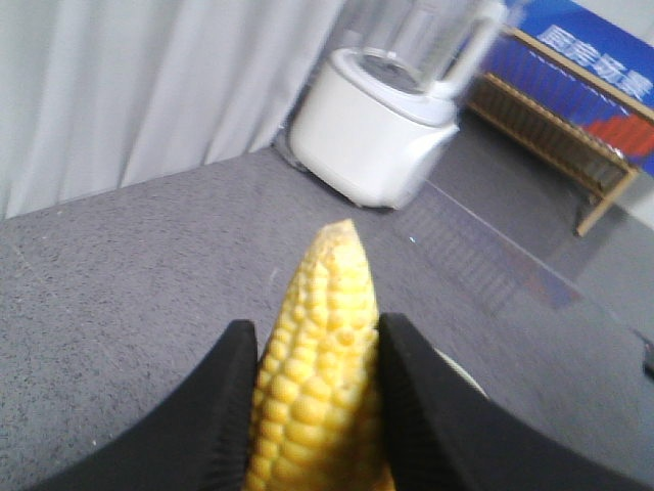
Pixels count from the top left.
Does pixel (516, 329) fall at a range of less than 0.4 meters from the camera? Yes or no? No
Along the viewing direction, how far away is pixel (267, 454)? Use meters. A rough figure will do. 0.09 meters
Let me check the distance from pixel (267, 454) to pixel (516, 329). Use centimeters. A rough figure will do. 76 centimeters
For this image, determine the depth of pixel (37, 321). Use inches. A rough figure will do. 16 inches
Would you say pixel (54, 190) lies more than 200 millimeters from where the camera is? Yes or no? Yes
